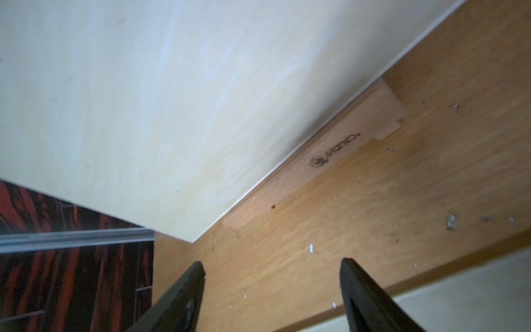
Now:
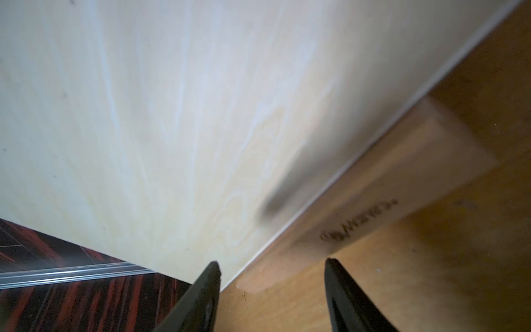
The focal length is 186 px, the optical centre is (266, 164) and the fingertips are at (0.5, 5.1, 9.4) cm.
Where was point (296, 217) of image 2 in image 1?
[290, 155]
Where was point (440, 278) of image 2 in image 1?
[372, 193]
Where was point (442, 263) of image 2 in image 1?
[375, 185]
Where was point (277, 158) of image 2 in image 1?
[289, 106]
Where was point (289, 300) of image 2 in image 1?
[261, 238]
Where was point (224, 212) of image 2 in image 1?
[233, 153]
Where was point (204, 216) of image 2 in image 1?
[213, 157]
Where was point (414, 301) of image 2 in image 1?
[355, 211]
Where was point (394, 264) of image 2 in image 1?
[346, 193]
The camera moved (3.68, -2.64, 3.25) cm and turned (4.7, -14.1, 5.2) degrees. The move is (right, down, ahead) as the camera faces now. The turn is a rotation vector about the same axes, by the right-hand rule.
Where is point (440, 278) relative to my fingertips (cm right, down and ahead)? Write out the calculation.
Match in image 1: (372, 193)
Lens distortion: small
Without the rotation = (372, 193) rotated by (-4.7, 14.1, -5.2) degrees = (451, 202)
Disparity in y = 202 − 278 = -76 px
Pixels from centre = 202 − 164 = 38 px
Depth = (focal length × move down − pixels from centre × move ahead) / disparity = (186 × (-2.64) − 38 × 3.25) / (-76) = (-491.04 − 123.5) / (-76) = -614.54 / (-76) = 8.1 cm
Right of the camera ≈ 7.6 cm
Down from the camera ≈ 4.6 cm
From the fingertips = (right, down, depth) − fingertips = (7.6, 4.6, 8.1) − (0.5, 5.1, 9.4) = (7.1, -0.5, -1.3) cm
Would closing now pinch that exact spot? no
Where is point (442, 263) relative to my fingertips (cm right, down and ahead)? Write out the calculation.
Match in image 1: (375, 185)
Lens distortion: small
Without the rotation = (375, 185) rotated by (-4.7, 14.1, -5.2) degrees = (453, 192)
Disparity in y = 192 − 263 = -71 px
Pixels from centre = 192 − 164 = 28 px
Depth = (focal length × move down − pixels from centre × move ahead) / disparity = (186 × (-2.64) − 28 × 3.25) / (-71) = (-491.04 − 91) / (-71) = -582.04 / (-71) = 8.2 cm
Right of the camera ≈ 7.8 cm
Down from the camera ≈ 4.1 cm
From the fingertips = (right, down, depth) − fingertips = (7.8, 4.1, 8.2) − (0.5, 5.1, 9.4) = (7.3, -1.0, -1.2) cm
Would closing now pinch that exact spot? no
